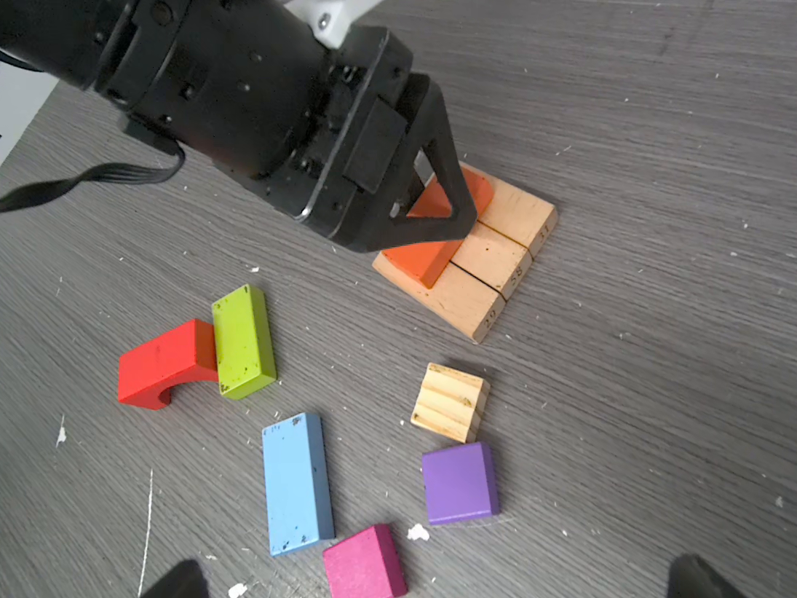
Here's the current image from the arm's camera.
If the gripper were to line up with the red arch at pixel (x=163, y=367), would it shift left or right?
left
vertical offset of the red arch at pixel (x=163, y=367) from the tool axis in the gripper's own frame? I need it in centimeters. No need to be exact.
down: 8
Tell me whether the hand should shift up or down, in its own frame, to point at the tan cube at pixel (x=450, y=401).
down
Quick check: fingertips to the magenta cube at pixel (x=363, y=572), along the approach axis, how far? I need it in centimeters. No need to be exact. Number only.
8
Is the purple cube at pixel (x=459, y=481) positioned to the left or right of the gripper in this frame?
right
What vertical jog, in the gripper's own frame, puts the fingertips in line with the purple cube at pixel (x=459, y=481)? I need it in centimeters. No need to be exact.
down: 8
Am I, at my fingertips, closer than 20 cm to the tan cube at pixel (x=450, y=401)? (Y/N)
Y
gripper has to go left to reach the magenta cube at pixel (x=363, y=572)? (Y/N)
Y
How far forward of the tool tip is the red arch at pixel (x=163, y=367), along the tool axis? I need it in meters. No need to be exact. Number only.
0.18
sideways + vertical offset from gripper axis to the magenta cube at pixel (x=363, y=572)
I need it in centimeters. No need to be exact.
left: 3, down: 11
